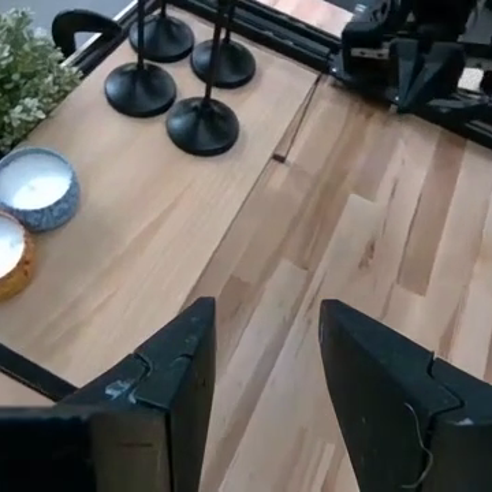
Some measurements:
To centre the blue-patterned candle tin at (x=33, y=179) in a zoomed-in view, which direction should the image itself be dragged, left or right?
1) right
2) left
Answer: 1) right
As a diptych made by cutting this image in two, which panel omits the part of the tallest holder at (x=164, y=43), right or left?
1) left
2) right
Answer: 2) right
